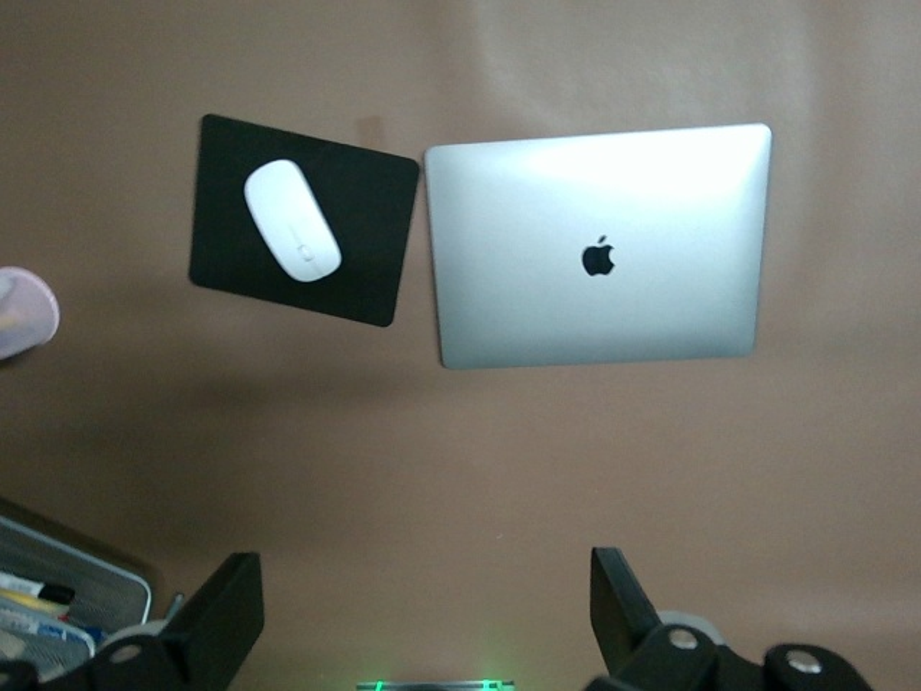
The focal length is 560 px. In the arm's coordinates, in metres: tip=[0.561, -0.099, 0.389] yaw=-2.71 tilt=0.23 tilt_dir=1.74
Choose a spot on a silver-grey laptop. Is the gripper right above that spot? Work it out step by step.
Silver-grey laptop: at (596, 248)
Going straight down, the gripper lands at: (478, 291)
Error right in the image: about 0.110 m
Error up in the image: about 0.040 m
Image right, in the arm's axes = (cos(yaw), sin(yaw)) = (cos(-2.71), sin(-2.71)) = (-0.908, -0.418)
Image up, in the arm's axes = (-sin(yaw), cos(yaw)) = (0.418, -0.908)
Move = error right * image right + error up * image up = 0.110 * (-0.908, -0.418) + 0.040 * (0.418, -0.908) = (-0.083, -0.082) m
Goal = tip + move = (0.561, -0.099) + (-0.083, -0.082) = (0.478, -0.181) m
Distance to move = sqrt((-0.083)^2 + (-0.082)^2) = 0.117 m
Lined up (within 0.02 m)? 0.117 >= 0.02, so no
